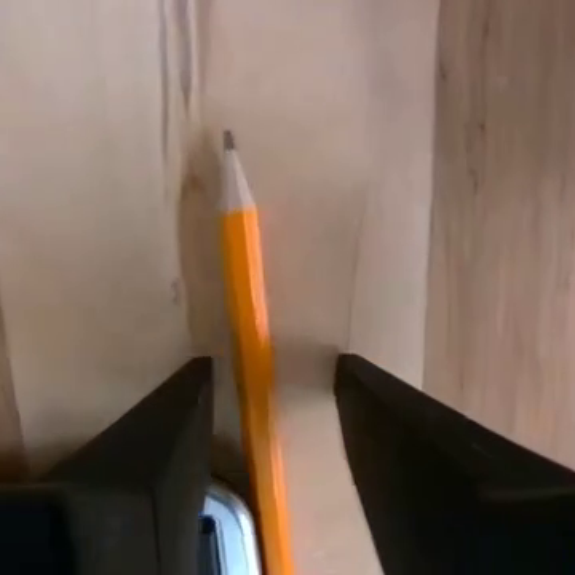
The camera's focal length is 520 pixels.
Is 0.01 m more than the distance from the fingertips to the orange pencil at pixel (243,304)? True or false?
False

